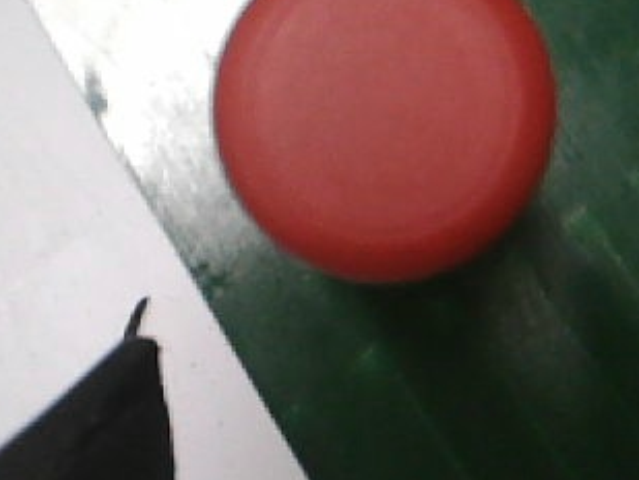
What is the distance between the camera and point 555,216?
180 mm

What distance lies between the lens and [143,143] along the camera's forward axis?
0.19m

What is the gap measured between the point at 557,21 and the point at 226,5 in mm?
61

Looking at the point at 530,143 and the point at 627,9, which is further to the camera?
the point at 627,9

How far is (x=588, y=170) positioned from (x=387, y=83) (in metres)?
0.09

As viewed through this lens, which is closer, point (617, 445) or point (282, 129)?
point (282, 129)

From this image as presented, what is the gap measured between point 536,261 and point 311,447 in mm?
51

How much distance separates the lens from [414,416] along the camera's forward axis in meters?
0.18

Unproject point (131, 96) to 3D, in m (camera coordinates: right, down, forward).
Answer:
(-0.034, -0.026, 0.187)

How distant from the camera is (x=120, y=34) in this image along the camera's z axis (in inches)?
7.37

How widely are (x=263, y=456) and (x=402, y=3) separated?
0.585 ft

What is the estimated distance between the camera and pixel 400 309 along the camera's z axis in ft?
0.60

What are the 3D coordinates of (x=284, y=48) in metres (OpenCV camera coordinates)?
(-0.004, -0.019, 0.101)

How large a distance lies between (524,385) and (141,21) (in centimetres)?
9.5

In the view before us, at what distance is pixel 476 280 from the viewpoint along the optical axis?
0.18 metres

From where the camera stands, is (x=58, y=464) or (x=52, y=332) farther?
(x=52, y=332)

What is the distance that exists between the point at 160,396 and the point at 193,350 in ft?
0.49

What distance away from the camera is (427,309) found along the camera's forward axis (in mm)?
183

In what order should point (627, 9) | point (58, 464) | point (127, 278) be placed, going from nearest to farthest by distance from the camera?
1. point (58, 464)
2. point (627, 9)
3. point (127, 278)

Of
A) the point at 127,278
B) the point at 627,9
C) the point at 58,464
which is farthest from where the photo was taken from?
the point at 127,278

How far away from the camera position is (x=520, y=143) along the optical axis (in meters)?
0.10

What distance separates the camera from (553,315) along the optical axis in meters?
0.18

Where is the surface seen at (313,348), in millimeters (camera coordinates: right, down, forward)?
(-1, 19, 185)
